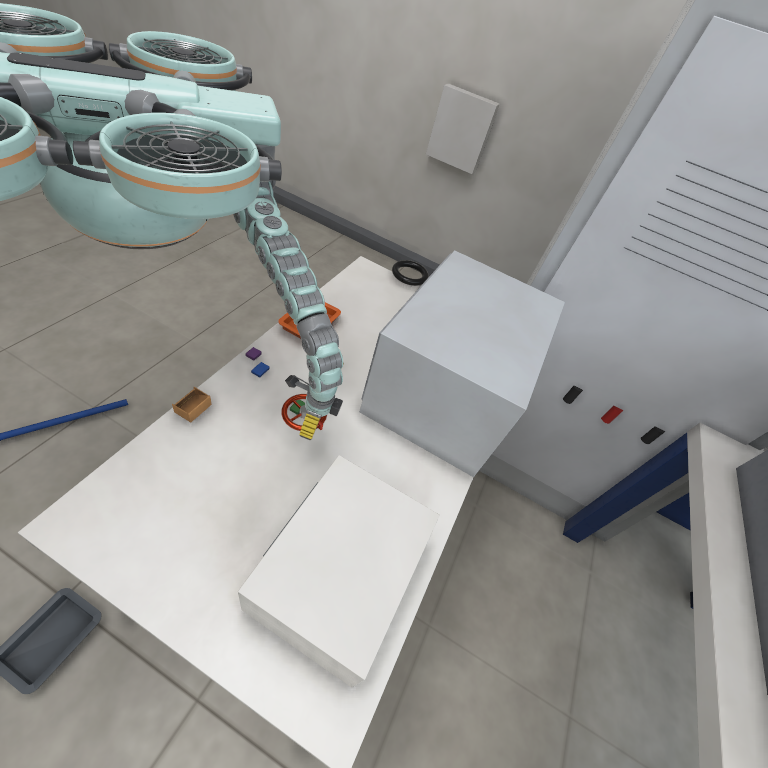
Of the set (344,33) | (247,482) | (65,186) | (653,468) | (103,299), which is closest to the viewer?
(65,186)

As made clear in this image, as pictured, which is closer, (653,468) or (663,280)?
(663,280)

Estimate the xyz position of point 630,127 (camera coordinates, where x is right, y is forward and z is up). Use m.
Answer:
(0.631, 1.049, 0.657)

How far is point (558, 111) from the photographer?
2.378 metres

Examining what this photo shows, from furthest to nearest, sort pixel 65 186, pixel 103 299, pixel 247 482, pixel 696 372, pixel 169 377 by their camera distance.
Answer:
pixel 103 299 → pixel 169 377 → pixel 696 372 → pixel 247 482 → pixel 65 186

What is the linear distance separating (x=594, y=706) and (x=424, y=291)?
170.9 centimetres

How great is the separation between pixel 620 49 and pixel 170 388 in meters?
2.896

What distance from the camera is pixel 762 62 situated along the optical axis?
87.8 centimetres

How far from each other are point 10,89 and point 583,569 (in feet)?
7.988

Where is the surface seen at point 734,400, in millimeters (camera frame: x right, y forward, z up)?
(1141, 1333, -54)

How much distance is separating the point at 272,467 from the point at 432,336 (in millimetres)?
554

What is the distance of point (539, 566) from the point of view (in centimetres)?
189.9

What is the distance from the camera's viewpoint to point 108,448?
1.832 metres

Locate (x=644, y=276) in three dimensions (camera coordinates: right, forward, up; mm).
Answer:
(785, 1234, 324)

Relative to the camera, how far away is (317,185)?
3.412m

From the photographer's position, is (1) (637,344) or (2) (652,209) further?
(1) (637,344)

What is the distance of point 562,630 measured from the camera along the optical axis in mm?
1736

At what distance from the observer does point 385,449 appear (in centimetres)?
122.0

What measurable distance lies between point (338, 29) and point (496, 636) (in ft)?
11.604

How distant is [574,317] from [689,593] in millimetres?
1581

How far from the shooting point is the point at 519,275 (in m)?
3.081

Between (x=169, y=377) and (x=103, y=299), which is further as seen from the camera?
(x=103, y=299)

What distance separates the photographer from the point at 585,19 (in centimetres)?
209.9
